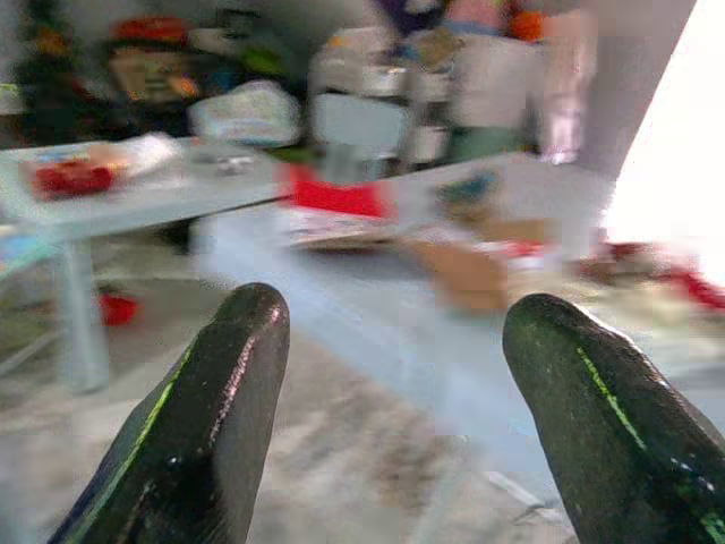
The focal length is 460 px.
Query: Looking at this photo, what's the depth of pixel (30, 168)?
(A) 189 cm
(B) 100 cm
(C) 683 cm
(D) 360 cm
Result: B
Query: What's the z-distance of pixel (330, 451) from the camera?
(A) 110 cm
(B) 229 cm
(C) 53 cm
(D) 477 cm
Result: A
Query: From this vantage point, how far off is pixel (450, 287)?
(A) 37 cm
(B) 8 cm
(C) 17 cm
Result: A
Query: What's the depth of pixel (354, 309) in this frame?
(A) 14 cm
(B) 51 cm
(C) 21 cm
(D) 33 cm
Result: D
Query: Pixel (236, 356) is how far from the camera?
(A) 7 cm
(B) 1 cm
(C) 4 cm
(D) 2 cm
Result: A
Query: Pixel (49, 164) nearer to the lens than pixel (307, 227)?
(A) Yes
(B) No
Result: B
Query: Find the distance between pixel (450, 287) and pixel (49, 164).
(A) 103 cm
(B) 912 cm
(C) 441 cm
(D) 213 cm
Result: A
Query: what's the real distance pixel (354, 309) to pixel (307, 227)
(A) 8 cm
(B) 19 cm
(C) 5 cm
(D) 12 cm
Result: D
